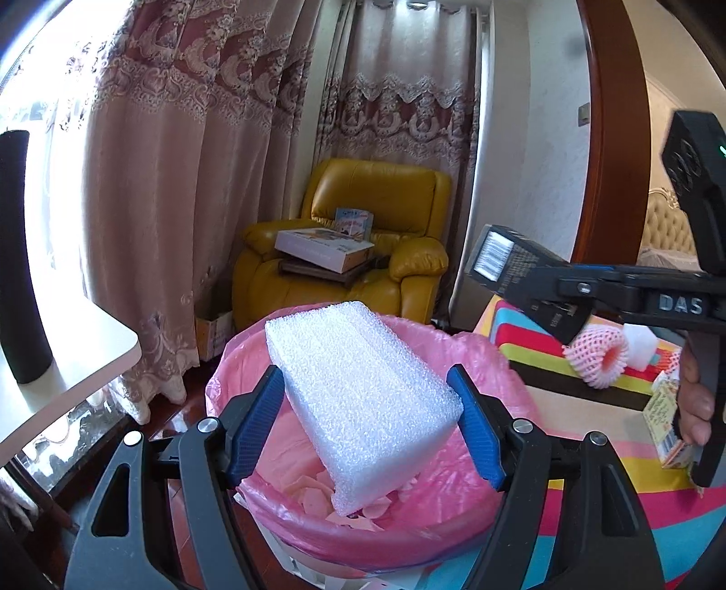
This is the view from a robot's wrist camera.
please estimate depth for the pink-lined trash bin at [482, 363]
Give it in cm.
about 23.2 cm
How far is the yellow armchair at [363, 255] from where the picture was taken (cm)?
about 115.5 cm
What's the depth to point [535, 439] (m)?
about 0.061 m
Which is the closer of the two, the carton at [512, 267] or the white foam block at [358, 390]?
the white foam block
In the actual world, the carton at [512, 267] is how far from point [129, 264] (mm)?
about 901 mm
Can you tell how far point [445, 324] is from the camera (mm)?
about 1886 mm
